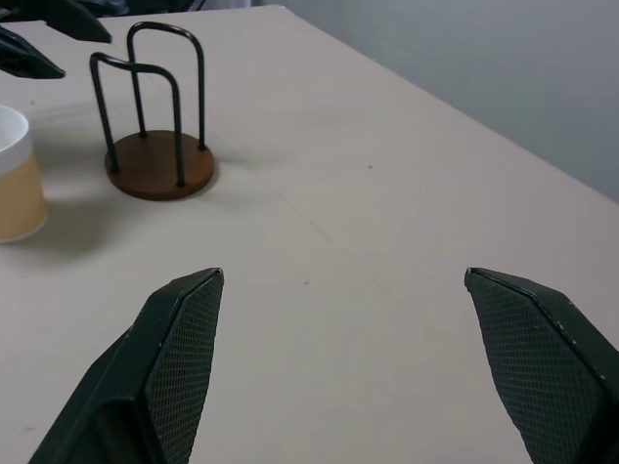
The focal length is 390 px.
Query: Looking at this photo, what's the depth of the spot at pixel (x=156, y=428)?
Options: 61 mm | 86 mm
Result: 61 mm
Query: Along the viewing direction, how far away is the spot at pixel (x=530, y=441)?
Options: 44 mm | 26 mm | 75 mm
Result: 75 mm
Query: What distance separates the spot at pixel (x=273, y=206) from the camera?
Options: 375 mm | 699 mm
Result: 375 mm
Query: Is the spot at pixel (x=309, y=184) nearer the camera than the spot at pixel (x=129, y=214), or is it the reverse?
Options: the spot at pixel (x=129, y=214) | the spot at pixel (x=309, y=184)
Result: the spot at pixel (x=129, y=214)
